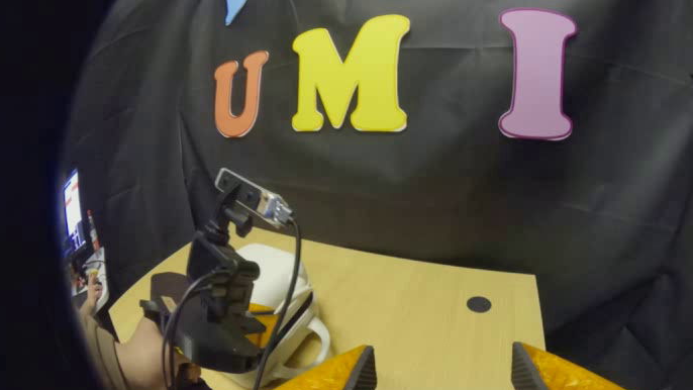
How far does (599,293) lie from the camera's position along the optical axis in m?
0.630

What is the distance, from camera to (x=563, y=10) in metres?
0.492

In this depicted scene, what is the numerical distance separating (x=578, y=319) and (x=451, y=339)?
18.14 inches

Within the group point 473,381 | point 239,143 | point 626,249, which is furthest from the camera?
point 239,143

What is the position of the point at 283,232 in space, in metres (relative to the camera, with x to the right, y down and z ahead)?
(-0.198, 0.125, 1.013)

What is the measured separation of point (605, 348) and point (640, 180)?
601 mm

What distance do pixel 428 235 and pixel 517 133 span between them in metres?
0.352

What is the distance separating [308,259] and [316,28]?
69.8cm

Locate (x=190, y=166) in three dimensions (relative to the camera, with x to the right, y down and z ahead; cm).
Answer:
(-61.0, -13.9, 117.8)

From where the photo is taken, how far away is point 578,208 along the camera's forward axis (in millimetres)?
606

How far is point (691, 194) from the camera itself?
47.4 cm

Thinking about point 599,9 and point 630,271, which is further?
point 630,271

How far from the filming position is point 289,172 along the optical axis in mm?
929

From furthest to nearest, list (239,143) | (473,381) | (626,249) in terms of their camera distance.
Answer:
(239,143), (626,249), (473,381)

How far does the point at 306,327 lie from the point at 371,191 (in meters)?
0.415

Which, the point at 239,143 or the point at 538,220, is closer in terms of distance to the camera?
the point at 538,220

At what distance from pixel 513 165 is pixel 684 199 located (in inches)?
17.88

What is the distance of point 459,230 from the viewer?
75.2 cm

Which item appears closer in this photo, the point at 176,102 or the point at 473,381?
the point at 473,381

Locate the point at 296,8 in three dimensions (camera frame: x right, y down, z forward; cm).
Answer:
(-18.3, -59.9, 80.8)

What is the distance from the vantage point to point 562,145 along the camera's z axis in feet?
1.927

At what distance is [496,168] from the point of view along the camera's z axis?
66.3 cm

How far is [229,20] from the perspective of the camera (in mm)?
905
